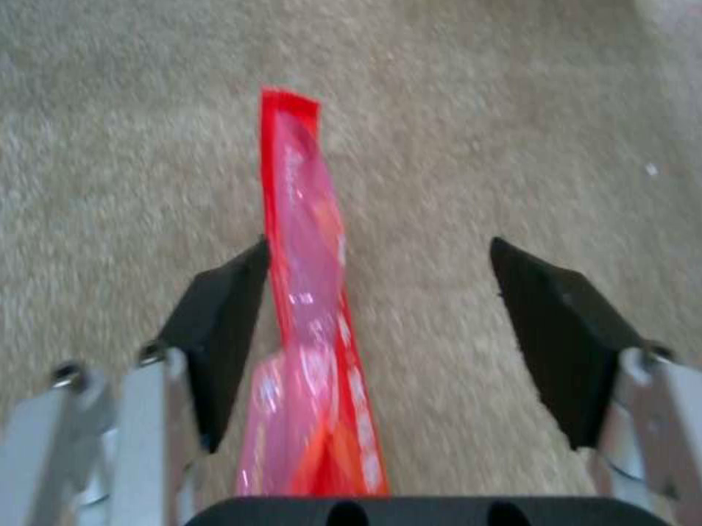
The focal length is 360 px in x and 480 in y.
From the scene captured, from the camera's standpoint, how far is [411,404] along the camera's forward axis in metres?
0.24

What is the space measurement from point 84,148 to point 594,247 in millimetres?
408

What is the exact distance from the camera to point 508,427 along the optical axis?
10.26 inches

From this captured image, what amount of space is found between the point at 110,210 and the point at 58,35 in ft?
0.29

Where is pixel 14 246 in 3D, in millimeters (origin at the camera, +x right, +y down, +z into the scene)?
(-174, -6, 184)

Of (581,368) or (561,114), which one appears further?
(561,114)

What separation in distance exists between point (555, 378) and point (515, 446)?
18.5 centimetres

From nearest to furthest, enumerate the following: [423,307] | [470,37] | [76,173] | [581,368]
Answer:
[581,368] → [76,173] → [423,307] → [470,37]

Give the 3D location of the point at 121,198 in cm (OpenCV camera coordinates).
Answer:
(-13.3, -2.8, 20.7)

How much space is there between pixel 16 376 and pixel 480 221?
0.30 metres

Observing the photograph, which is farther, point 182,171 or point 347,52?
point 347,52

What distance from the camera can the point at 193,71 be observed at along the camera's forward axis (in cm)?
23.8

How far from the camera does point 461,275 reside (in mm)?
277

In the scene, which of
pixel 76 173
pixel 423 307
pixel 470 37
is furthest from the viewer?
pixel 470 37

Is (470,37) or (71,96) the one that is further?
(470,37)

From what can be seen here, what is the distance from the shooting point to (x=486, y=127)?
32.2cm

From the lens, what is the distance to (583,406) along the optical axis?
9.1 centimetres

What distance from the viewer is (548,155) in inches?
13.48

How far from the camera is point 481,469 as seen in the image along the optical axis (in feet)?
0.81

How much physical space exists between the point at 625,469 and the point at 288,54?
0.26 meters

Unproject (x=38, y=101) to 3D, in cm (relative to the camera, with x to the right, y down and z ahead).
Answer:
(-17.7, -6.9, 20.2)

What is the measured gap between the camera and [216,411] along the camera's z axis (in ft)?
0.30

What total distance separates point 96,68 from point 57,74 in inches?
0.78
